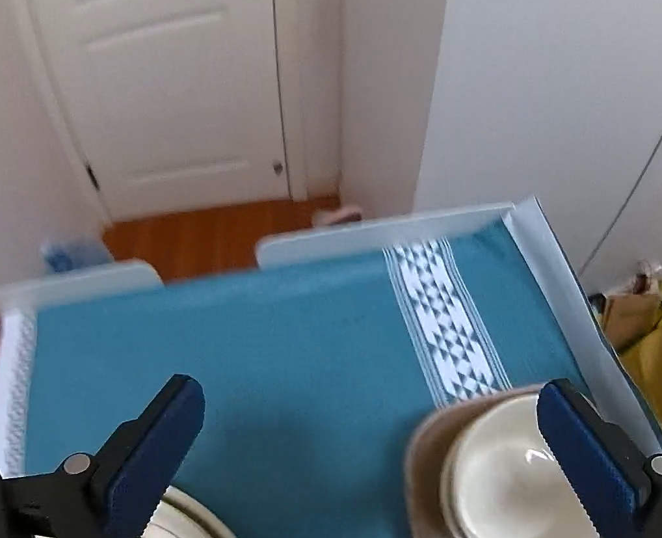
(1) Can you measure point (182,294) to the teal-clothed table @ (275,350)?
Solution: 112 mm
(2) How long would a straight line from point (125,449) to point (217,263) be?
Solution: 1369 mm
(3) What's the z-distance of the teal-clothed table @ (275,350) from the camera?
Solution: 358 mm
